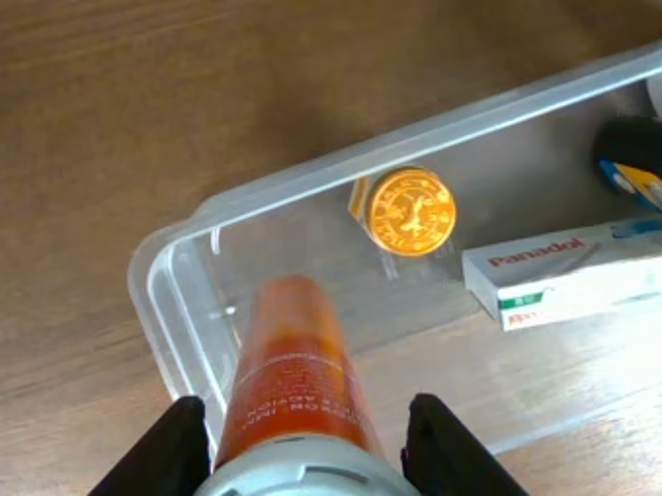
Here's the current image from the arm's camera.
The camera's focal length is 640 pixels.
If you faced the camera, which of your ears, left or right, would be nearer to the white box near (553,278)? left
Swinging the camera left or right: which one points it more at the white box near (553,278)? right
